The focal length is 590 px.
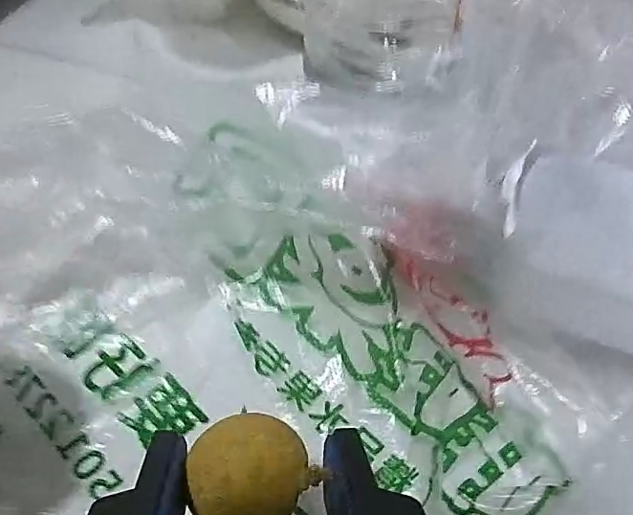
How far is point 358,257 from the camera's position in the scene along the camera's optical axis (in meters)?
0.18

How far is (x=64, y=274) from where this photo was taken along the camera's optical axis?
17.2 centimetres

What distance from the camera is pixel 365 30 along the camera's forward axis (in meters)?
0.22

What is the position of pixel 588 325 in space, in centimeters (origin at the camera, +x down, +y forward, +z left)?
(1.9, 15.6, -7.9)

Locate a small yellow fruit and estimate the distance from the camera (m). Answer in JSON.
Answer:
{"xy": [249, 475], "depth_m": 0.103}

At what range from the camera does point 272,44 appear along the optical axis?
333mm

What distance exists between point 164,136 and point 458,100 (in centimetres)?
9.2

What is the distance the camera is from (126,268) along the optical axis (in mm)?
181

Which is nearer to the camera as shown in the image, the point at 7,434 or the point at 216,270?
the point at 7,434

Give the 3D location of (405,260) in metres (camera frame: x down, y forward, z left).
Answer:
(0.001, 0.173, -0.027)

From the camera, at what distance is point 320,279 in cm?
18.3

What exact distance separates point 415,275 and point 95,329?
105mm

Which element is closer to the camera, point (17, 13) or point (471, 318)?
point (471, 318)

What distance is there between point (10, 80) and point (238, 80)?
0.450 feet

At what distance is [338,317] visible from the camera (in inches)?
7.11

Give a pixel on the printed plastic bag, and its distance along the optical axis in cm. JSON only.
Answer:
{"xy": [359, 279], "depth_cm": 17.8}

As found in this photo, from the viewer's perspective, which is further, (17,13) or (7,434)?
(17,13)

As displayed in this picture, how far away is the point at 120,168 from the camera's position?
17.8 centimetres

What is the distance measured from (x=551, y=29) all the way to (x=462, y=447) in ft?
0.41
